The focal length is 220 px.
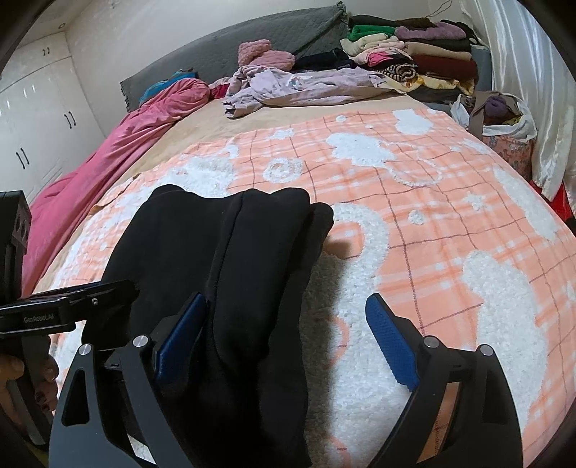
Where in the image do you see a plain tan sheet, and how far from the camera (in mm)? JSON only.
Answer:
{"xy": [202, 133], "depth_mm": 638}

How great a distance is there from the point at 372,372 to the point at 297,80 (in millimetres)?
909

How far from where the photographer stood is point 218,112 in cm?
85.8

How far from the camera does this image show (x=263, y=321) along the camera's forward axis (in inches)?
4.25

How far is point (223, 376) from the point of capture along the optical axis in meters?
0.091

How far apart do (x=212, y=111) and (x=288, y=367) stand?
3.711 feet

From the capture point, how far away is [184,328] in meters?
0.084

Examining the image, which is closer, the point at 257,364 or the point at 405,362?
the point at 405,362

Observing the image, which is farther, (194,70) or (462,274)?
(194,70)

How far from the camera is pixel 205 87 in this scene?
1228mm

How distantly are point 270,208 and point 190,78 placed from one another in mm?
1639

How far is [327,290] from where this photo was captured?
0.168m

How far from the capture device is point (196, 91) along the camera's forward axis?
3.826ft

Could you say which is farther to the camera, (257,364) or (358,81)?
(358,81)

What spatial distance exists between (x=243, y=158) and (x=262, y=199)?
0.252m

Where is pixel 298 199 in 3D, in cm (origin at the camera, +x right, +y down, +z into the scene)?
(0.8, -2.6, 15.2)

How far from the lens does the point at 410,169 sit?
24.9 cm

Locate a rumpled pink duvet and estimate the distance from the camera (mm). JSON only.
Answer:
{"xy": [108, 162], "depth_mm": 616}

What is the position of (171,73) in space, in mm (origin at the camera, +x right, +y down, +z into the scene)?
(-1017, -1443, 1360)
